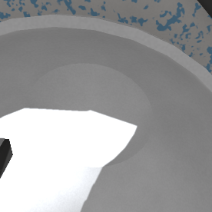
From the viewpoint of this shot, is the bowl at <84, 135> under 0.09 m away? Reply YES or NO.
NO
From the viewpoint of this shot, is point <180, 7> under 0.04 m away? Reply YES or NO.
NO
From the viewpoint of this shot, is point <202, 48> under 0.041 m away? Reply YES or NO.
NO
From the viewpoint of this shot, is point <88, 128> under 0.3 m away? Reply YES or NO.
YES
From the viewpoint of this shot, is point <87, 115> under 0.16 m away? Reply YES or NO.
YES
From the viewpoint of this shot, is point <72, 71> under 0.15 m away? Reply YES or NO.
YES
